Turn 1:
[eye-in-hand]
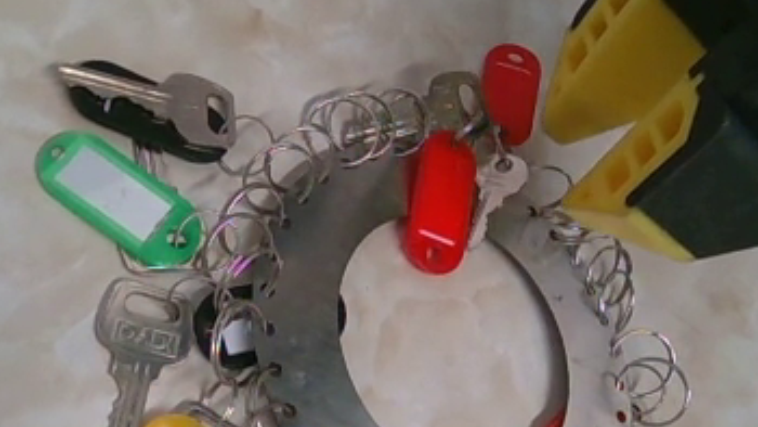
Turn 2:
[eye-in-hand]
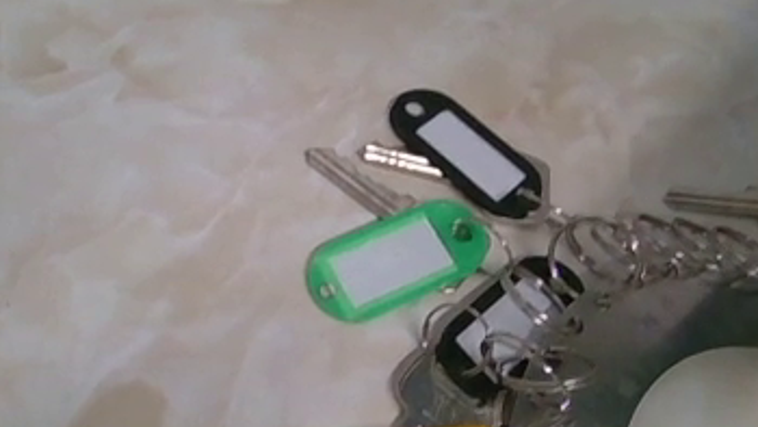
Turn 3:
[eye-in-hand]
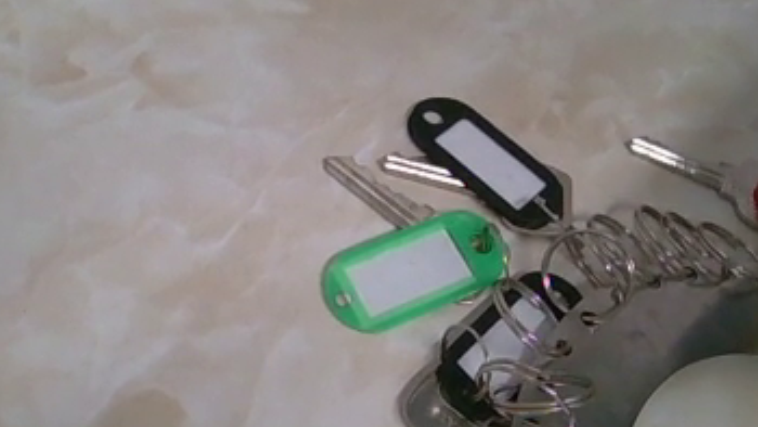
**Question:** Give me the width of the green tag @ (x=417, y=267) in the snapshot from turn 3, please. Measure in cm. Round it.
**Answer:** 2 centimetres

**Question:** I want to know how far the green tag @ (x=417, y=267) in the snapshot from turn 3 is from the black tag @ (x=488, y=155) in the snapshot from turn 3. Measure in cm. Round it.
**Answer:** 4 centimetres

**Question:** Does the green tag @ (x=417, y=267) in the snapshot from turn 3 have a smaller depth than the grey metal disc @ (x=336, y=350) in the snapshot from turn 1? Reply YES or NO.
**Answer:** YES

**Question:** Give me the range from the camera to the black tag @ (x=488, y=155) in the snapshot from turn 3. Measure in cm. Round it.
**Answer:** 23 centimetres

